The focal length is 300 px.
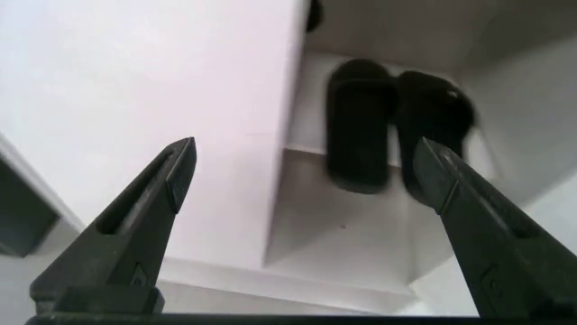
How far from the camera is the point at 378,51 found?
1.473 ft

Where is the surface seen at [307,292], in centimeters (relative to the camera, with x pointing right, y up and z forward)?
(3.2, -20.7, 46.3)

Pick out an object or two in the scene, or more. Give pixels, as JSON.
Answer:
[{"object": "shut door", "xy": [162, 90]}, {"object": "shelf", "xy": [361, 235]}]

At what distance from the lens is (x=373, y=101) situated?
1.151 feet

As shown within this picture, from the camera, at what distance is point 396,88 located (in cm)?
35.2

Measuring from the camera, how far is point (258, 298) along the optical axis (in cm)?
46.2

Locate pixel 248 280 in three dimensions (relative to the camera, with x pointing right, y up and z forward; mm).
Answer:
(-63, -192, 475)

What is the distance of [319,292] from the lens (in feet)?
1.530

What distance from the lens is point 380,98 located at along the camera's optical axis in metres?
0.351

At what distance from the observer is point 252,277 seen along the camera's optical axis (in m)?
0.477

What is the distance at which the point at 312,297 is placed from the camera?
0.459 metres
